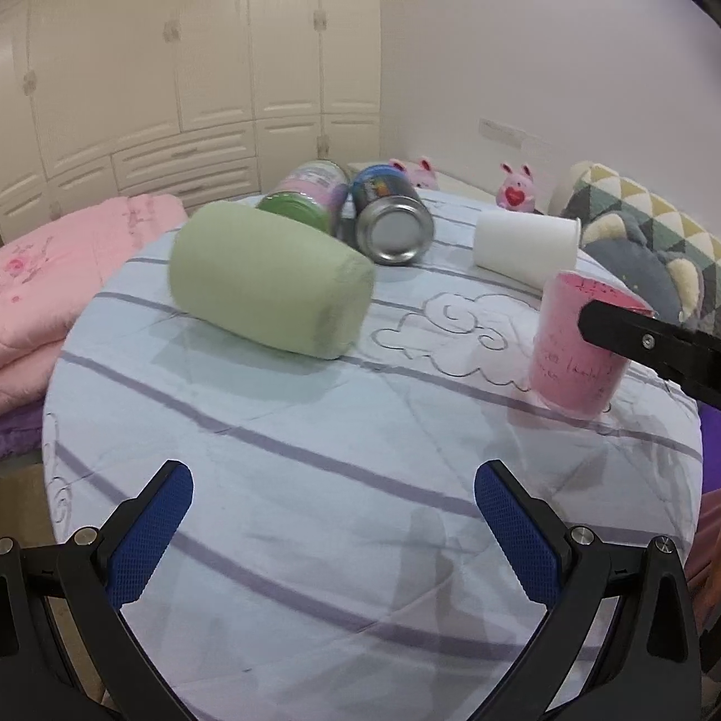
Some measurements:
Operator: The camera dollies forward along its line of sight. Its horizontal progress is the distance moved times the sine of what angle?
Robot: 46°
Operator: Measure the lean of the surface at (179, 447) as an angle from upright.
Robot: 90°
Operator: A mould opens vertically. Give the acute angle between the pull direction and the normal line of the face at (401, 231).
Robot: 89°
